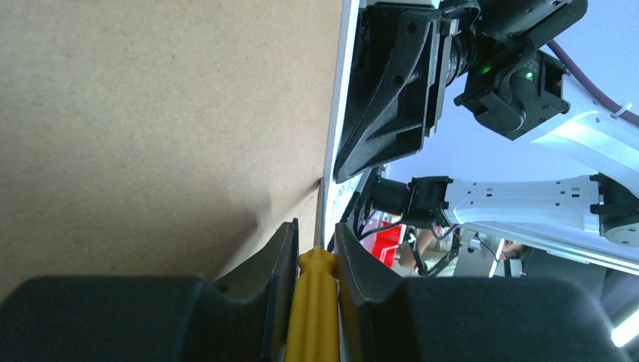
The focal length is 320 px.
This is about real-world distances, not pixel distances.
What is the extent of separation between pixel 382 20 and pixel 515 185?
36.6 cm

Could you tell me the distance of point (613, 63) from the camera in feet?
2.038

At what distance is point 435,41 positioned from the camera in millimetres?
214

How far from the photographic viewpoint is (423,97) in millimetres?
231

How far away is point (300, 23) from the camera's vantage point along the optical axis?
139 mm

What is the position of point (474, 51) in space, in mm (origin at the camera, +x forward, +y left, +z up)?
(279, -133, 115)

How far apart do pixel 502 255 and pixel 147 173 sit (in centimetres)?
126.9

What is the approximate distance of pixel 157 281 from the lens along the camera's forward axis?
0.111 feet

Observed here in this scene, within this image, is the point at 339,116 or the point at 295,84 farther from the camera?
the point at 339,116

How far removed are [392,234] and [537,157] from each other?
1.677ft

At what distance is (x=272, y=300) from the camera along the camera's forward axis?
68mm

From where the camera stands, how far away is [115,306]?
32 millimetres

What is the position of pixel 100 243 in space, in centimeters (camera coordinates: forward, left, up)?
(7.0, 4.8, -1.3)

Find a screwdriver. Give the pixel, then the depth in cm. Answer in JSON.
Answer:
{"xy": [316, 302], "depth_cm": 9.9}

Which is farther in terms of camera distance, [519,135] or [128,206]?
[519,135]

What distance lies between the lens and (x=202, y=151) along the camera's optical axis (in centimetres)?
9.5

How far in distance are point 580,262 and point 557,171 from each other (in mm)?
423

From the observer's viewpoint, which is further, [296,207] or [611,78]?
[611,78]
